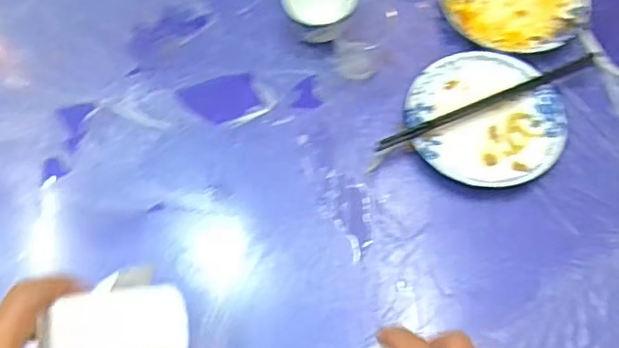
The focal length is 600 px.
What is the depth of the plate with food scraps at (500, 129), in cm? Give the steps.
Edge pixels: (403, 118), (567, 118)
Real size ≈ 17.0 cm
Apparent size = 567 - 403 = 164 px
Distance = focal length · real size / apparent size = 600 · 17.0 / 164 = 62.2 cm
